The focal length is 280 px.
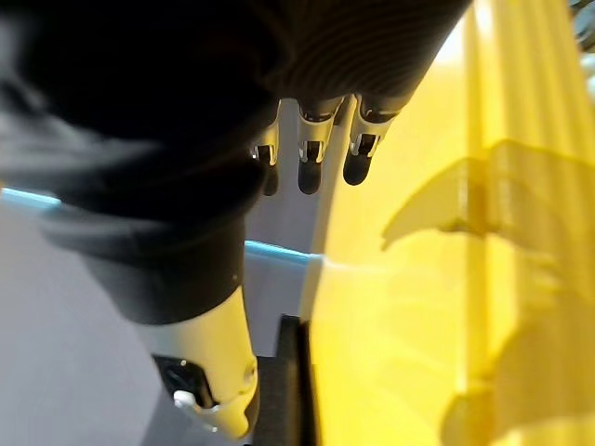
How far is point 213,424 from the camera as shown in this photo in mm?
112

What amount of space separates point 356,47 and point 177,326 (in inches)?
3.34

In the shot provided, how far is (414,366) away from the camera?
0.092m

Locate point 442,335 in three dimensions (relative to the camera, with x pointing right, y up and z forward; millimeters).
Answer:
(43, -29, 79)

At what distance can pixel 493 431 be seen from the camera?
0.060 meters

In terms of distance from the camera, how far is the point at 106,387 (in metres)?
0.679

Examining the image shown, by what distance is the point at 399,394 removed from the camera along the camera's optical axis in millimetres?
98

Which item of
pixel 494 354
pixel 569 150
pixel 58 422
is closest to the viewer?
pixel 494 354

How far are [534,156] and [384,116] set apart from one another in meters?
0.047

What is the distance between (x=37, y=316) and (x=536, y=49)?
1021 millimetres

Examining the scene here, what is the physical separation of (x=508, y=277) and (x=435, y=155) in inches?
2.02

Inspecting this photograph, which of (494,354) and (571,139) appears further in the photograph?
(571,139)

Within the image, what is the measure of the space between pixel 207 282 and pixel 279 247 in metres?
0.782

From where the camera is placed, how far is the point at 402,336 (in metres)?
0.104

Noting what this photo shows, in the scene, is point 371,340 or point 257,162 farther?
point 371,340

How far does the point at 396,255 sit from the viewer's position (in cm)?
12.0

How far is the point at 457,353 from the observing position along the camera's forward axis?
0.070m

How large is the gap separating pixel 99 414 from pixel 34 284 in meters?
0.389

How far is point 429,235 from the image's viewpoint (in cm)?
9.6

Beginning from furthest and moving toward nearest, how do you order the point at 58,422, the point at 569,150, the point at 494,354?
1. the point at 58,422
2. the point at 569,150
3. the point at 494,354

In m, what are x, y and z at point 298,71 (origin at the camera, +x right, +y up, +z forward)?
(0.002, 0.038, 0.066)

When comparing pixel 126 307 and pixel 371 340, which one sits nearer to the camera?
pixel 126 307

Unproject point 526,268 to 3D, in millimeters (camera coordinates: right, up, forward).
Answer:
(58, -9, 68)
